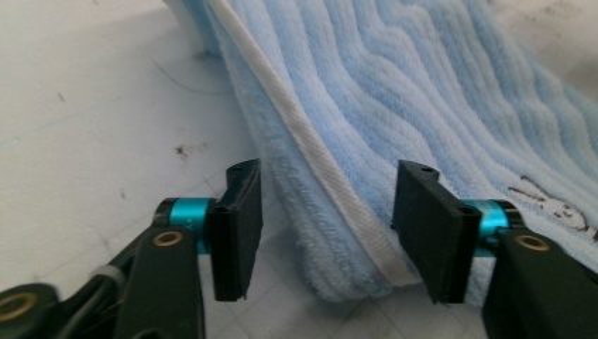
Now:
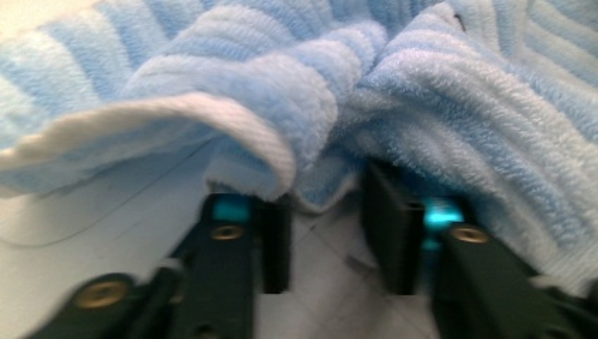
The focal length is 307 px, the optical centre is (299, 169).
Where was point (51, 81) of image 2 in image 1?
out of view
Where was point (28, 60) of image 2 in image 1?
out of view
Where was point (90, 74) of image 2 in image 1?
out of view
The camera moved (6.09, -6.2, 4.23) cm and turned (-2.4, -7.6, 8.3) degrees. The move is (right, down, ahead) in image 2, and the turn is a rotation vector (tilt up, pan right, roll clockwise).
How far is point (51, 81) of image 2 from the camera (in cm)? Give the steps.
Match in image 1: out of view, so can't triangulate
Estimated depth ~ 8.4 cm
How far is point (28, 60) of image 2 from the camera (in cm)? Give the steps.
Match in image 1: out of view, so can't triangulate
Estimated depth ~ 8.3 cm
